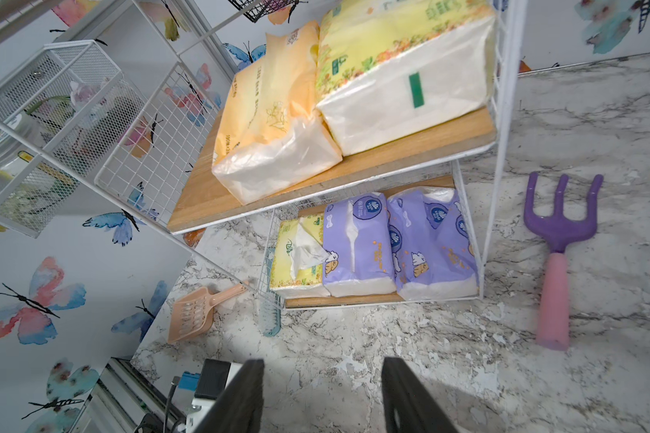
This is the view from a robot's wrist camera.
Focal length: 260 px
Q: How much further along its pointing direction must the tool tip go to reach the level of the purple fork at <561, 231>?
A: The purple fork at <561, 231>: 22.4 cm.
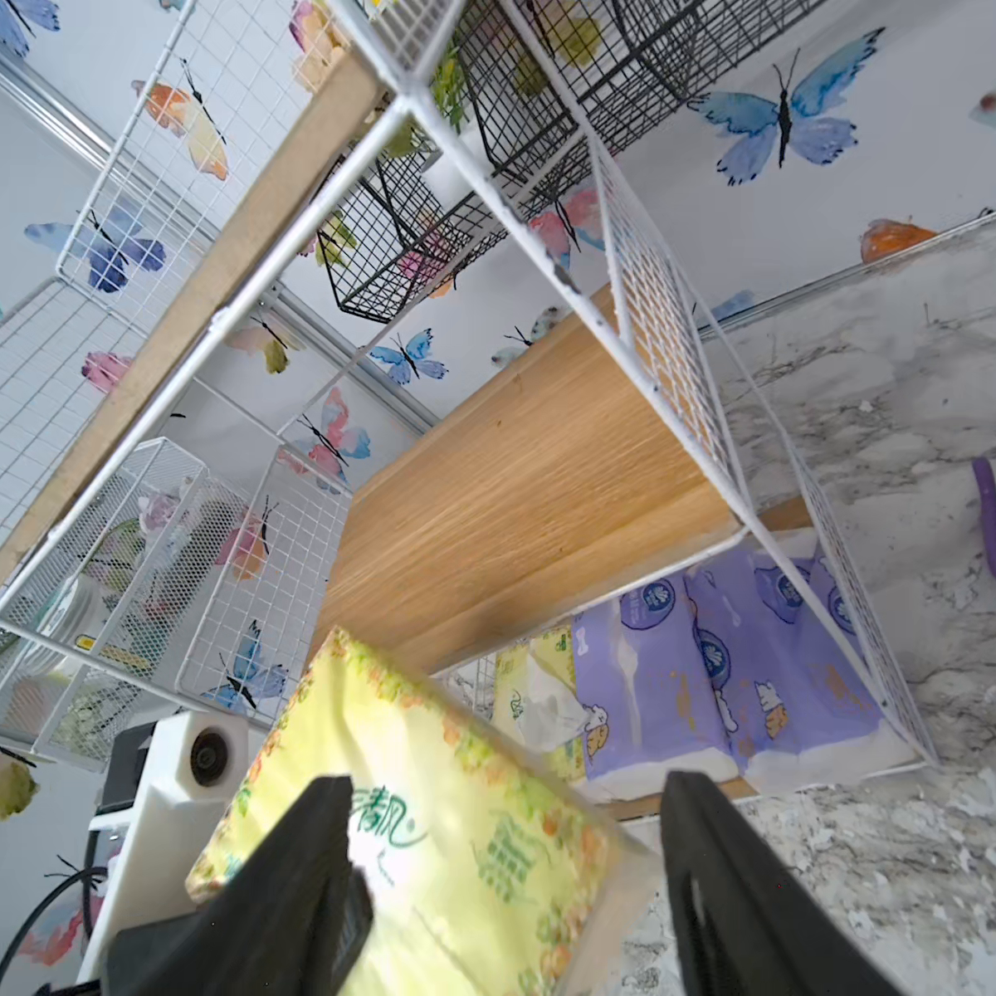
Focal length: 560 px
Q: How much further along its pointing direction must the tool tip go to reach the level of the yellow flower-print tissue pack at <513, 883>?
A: The yellow flower-print tissue pack at <513, 883>: 2.0 cm.
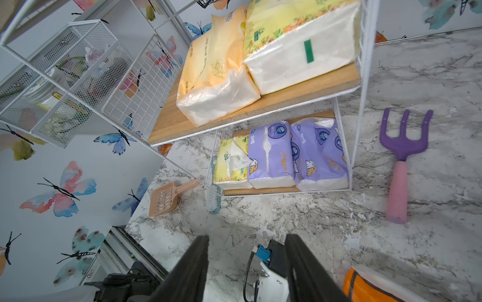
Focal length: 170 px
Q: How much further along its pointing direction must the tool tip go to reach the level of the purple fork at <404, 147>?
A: The purple fork at <404, 147>: 22.8 cm.
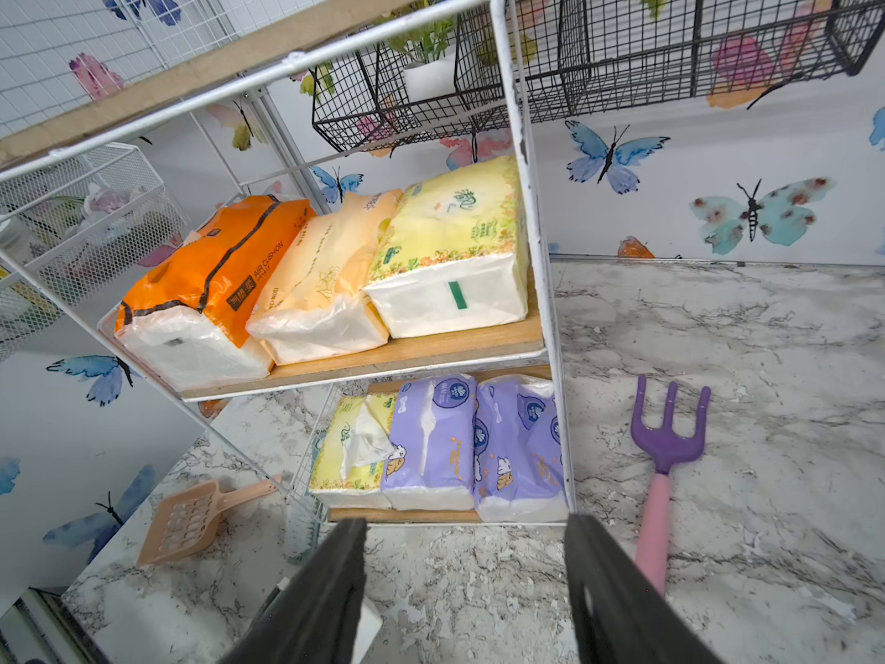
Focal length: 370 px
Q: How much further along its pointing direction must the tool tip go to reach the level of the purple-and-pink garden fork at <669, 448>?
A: The purple-and-pink garden fork at <669, 448>: 24.1 cm.
